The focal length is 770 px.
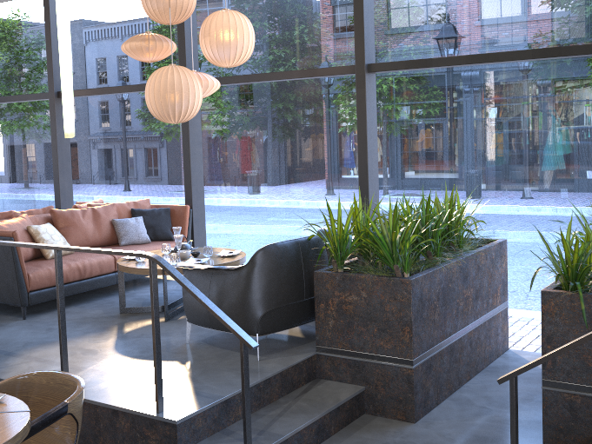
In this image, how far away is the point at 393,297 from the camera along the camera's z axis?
4.80 m

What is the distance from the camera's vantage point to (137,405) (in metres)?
4.25

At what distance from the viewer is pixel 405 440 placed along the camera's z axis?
457 centimetres

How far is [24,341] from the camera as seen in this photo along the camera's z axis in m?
5.64

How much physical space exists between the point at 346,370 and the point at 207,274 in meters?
1.12

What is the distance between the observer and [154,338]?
4.08 m

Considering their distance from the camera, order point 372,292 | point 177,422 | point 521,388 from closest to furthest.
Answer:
point 177,422
point 372,292
point 521,388

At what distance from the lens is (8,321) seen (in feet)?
20.7

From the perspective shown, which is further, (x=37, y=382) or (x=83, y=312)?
(x=83, y=312)

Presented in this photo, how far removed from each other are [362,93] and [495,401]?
2925 millimetres

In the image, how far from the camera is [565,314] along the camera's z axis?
4243 millimetres

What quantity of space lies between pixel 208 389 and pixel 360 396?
1.05 meters

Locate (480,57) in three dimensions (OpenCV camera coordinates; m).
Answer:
(1.49, -1.33, 6.22)

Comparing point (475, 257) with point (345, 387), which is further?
point (475, 257)

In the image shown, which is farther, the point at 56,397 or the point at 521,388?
the point at 521,388

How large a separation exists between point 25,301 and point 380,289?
10.2 ft

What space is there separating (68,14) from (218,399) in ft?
7.94

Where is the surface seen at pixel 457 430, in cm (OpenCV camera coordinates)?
(97, 125, 470)

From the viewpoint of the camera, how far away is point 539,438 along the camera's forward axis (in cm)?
455

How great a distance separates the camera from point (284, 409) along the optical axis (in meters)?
4.63

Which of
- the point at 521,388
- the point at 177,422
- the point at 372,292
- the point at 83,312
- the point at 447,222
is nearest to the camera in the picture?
the point at 177,422

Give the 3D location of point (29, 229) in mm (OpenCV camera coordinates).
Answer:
(-2369, 69, 6831)

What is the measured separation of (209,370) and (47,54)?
560cm
